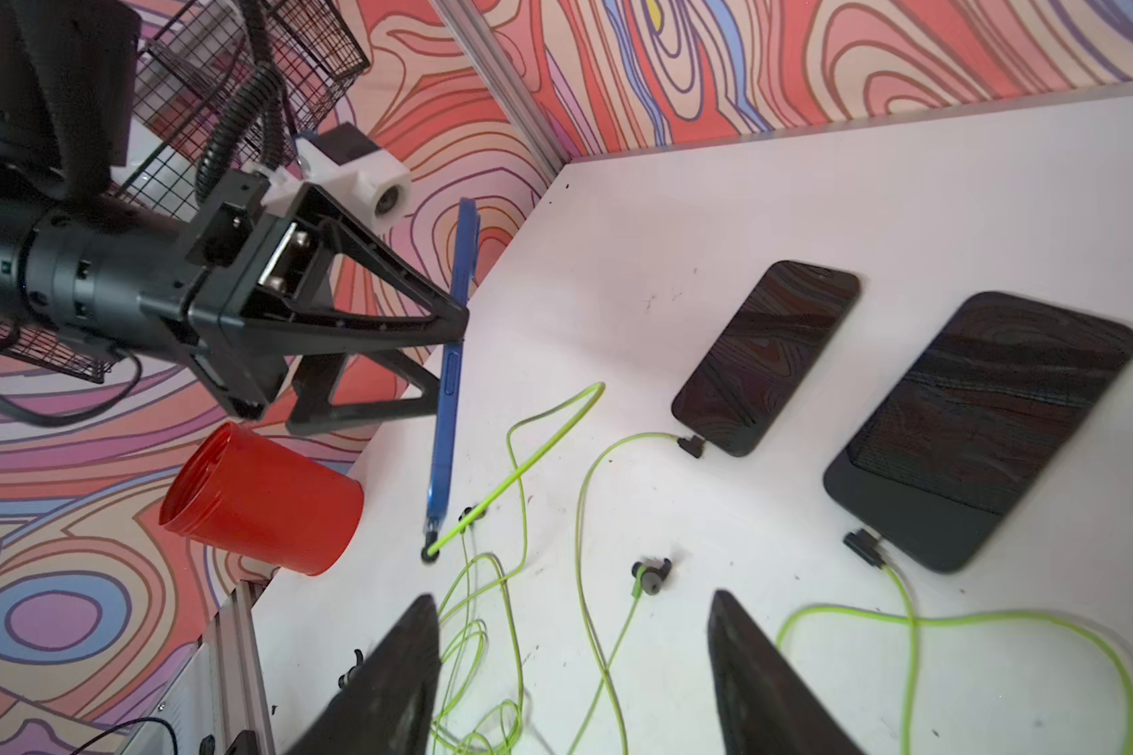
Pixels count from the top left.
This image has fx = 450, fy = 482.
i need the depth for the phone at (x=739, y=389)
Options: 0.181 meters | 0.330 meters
0.330 meters
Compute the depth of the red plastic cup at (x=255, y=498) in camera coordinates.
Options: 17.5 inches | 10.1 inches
17.5 inches
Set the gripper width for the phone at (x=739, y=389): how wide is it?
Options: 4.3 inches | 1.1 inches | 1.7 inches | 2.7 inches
2.7 inches
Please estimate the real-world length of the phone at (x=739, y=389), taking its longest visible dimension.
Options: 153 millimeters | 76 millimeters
153 millimeters
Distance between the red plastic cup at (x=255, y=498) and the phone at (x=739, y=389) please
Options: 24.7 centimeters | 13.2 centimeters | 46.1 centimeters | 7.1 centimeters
46.1 centimeters
